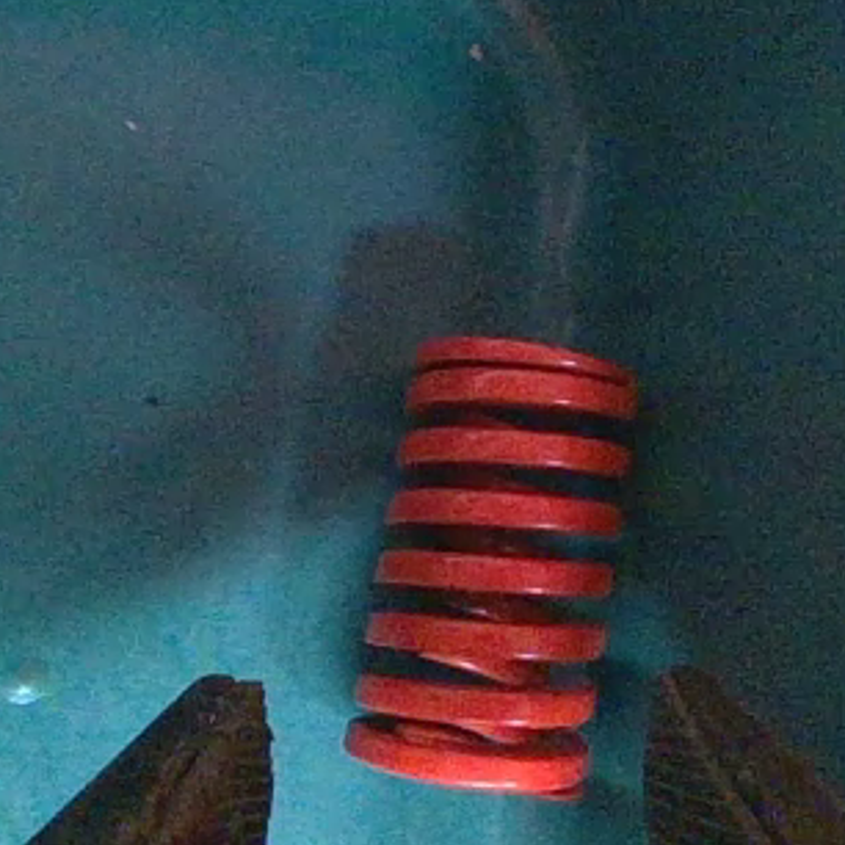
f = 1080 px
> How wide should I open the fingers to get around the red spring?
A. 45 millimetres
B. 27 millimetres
B. 27 millimetres
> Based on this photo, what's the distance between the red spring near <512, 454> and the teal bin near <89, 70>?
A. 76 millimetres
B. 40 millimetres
A. 76 millimetres
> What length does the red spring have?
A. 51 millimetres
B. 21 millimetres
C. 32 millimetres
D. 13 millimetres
A. 51 millimetres
